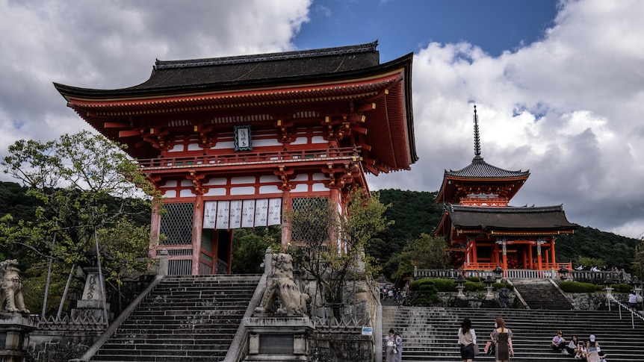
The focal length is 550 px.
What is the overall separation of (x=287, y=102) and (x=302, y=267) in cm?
745

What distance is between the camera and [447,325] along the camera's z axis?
21.5 m

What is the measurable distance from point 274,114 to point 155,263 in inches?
320

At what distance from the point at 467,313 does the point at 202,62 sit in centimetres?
1923

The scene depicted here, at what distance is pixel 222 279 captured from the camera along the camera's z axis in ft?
66.1

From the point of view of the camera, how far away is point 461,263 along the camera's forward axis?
1821 inches

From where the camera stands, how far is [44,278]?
23719 mm

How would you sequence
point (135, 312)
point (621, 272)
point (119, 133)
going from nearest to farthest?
point (135, 312), point (119, 133), point (621, 272)

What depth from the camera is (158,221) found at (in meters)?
24.1

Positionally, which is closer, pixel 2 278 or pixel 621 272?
pixel 2 278

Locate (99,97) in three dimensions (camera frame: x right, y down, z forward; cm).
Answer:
(-965, -363, 2408)

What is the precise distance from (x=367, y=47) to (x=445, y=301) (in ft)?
46.7

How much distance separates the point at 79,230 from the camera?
60.6 feet

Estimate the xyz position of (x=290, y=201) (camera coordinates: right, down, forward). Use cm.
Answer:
(-135, 89, 2366)

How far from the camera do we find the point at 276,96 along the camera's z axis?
2295 cm

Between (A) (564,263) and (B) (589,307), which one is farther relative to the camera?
(A) (564,263)

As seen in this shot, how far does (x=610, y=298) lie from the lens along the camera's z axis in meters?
28.4

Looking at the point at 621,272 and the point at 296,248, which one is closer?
the point at 296,248

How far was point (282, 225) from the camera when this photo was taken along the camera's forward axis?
923 inches

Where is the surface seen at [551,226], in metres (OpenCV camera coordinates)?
(15.39, 3.05, 37.16)

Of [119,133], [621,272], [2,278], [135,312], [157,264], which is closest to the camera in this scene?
[2,278]

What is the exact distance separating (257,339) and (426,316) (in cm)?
1188

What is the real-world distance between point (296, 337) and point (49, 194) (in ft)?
41.9
